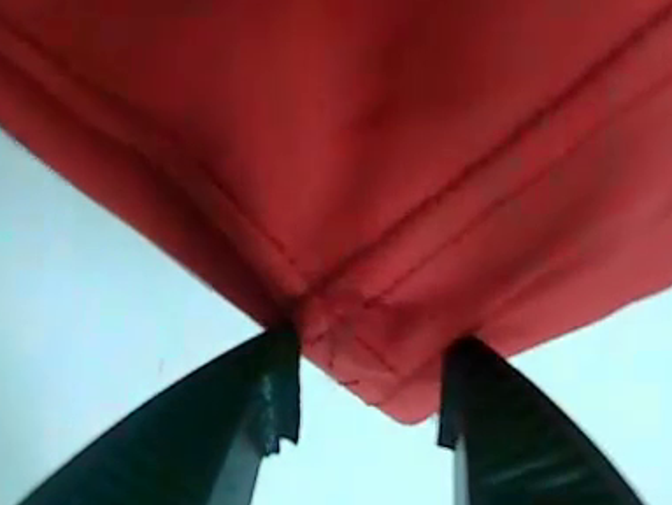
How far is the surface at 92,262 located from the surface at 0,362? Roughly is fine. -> 39 mm
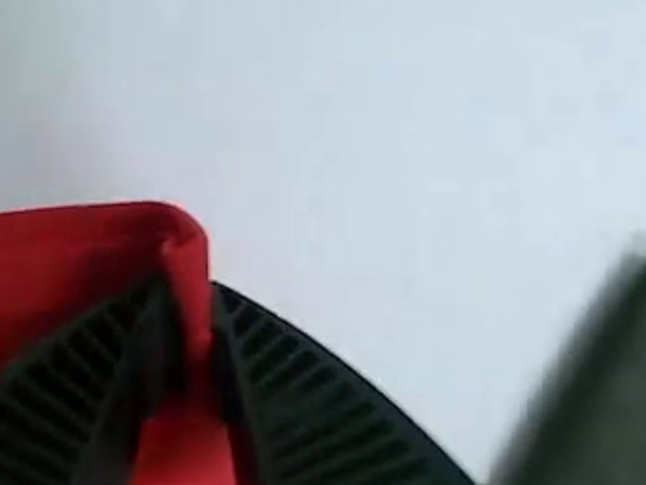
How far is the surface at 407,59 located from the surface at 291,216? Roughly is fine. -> 58 mm
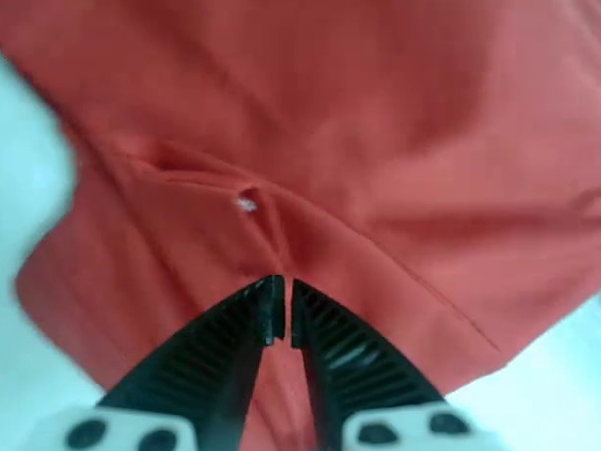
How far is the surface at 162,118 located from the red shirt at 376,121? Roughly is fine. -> 67 mm
